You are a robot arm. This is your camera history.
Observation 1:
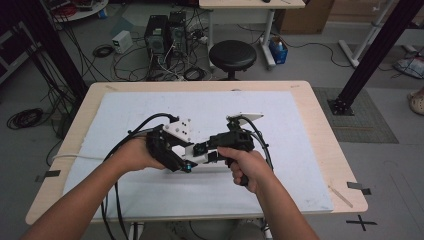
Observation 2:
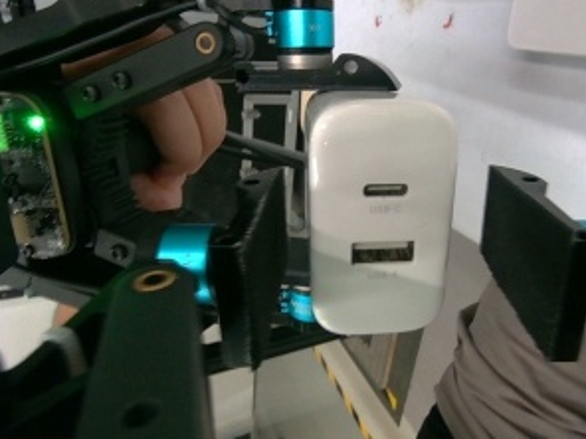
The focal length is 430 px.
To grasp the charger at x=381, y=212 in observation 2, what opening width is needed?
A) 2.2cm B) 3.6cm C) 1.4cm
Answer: B
